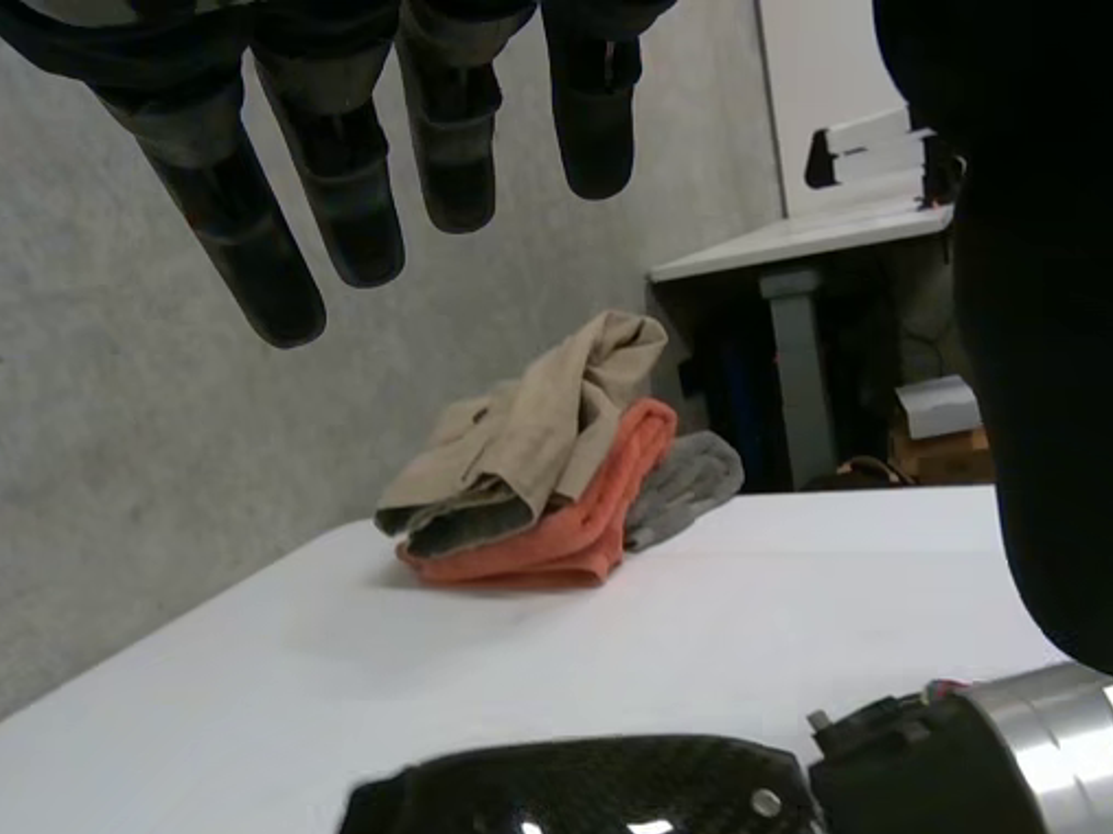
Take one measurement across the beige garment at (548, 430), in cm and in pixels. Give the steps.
Physical span: about 25.4 cm
Edge pixels: (384, 530), (650, 369)
Apparent span = sqrt((650 - 384)^2 + (530 - 369)^2) = 311 px
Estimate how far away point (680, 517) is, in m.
0.744
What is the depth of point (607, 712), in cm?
49.2
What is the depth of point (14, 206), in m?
0.691
